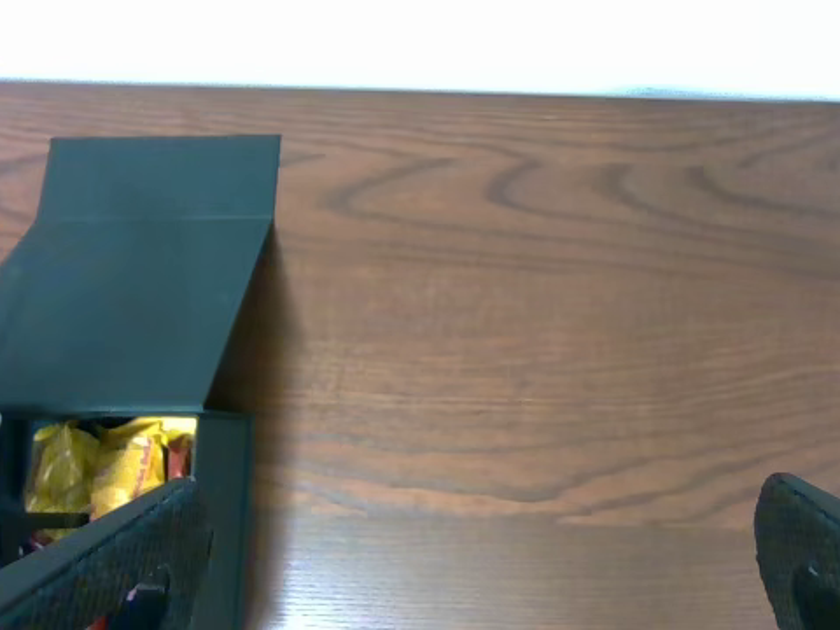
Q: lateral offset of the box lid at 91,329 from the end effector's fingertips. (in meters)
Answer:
Left by 0.266 meters.
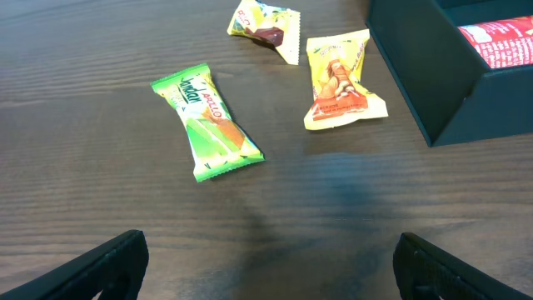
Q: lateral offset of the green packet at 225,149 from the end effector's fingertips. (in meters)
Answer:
Left by 0.033 meters.
